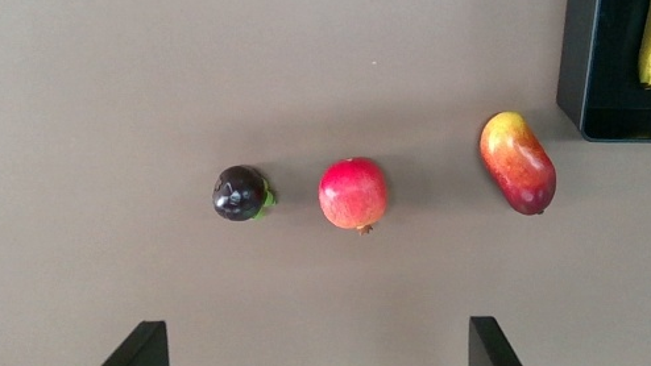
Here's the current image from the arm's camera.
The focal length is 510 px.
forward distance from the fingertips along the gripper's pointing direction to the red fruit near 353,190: 37.9 cm
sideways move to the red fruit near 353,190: right: 1.0 cm
